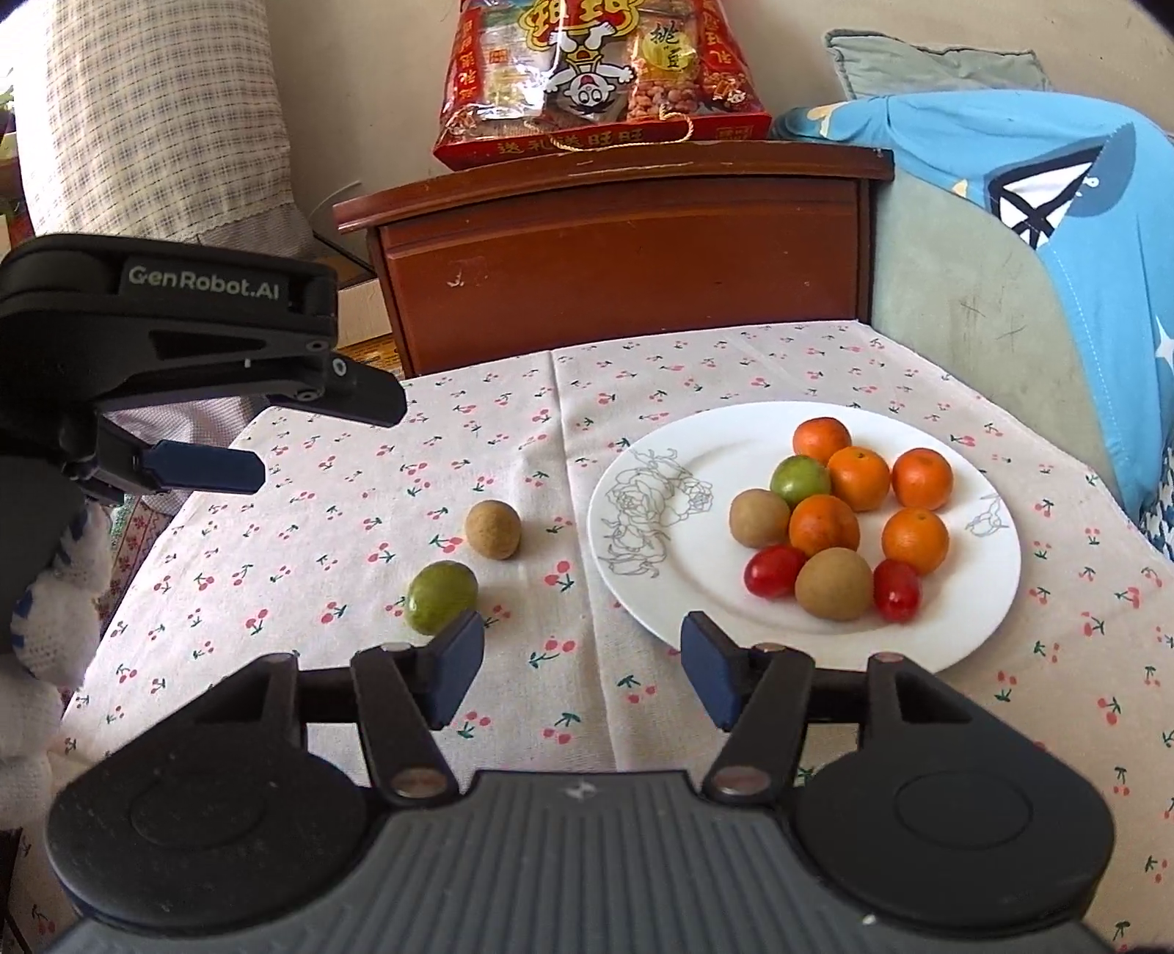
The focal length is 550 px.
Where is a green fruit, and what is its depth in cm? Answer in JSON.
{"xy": [442, 596], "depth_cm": 21.4}
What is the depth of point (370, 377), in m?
0.14
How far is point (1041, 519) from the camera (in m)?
0.21
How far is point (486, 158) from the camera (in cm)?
57.6
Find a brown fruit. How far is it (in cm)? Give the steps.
Location: (494, 529)
Edges: (493, 500), (493, 559)
Apparent span = 559 - 500 = 59 px
Actual span: about 2.7 cm
Depth = focal length * actual span / apparent span = 550 * 2.7 / 59 = 25.2 cm
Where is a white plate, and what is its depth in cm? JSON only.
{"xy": [984, 610], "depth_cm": 16.5}
